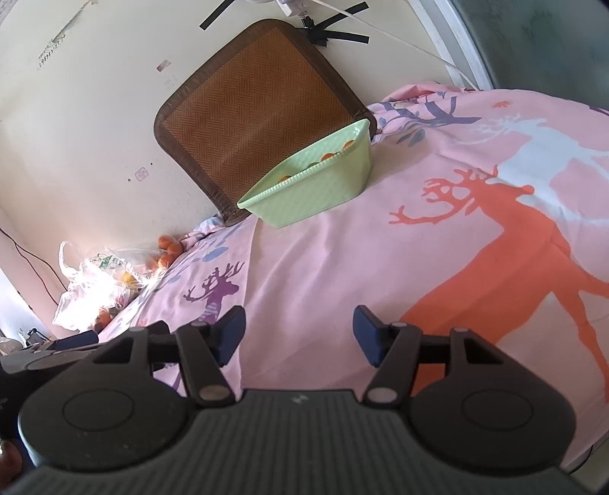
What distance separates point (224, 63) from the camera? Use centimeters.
Point (224, 63) sits about 48.1 centimeters away.
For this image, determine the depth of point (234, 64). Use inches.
19.0 inches, roughly.
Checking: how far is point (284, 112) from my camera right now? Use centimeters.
52.8 centimeters, roughly.
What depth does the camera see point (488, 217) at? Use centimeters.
Depth: 15.9 centimeters.
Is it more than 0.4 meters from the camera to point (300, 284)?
no
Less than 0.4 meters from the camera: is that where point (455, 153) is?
yes
